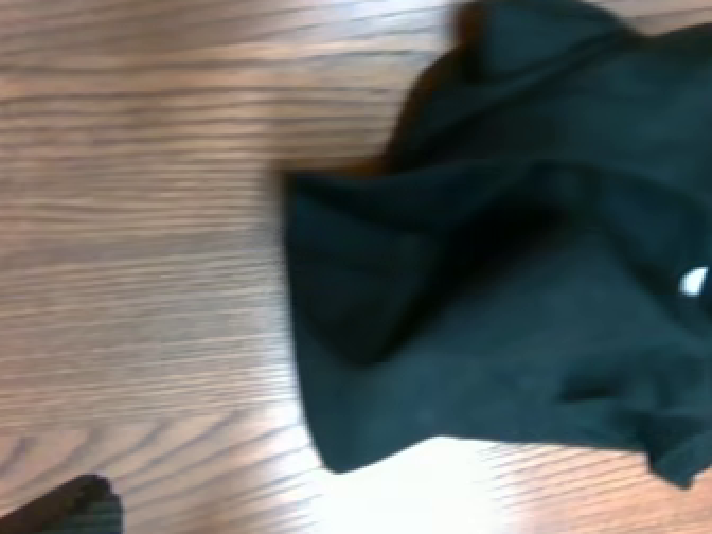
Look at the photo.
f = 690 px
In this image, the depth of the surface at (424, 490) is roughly 14.3 inches.
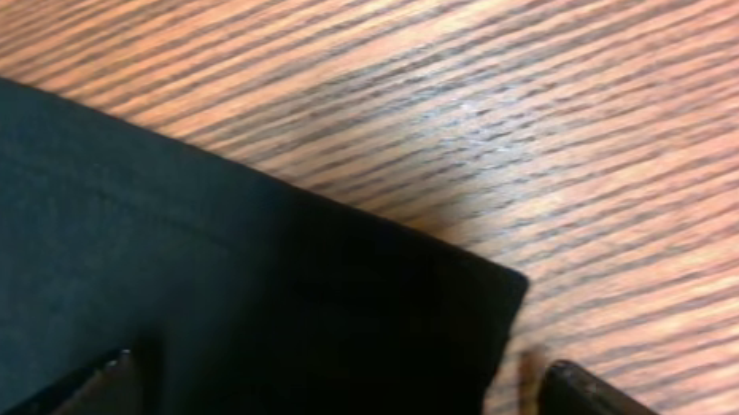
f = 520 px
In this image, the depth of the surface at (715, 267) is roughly 4.2 inches.
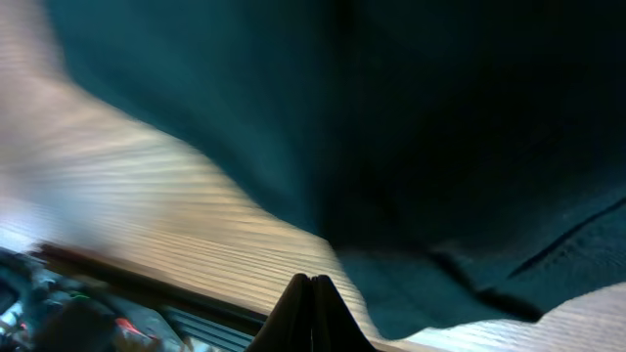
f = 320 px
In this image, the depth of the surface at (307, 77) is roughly 4.8 inches.
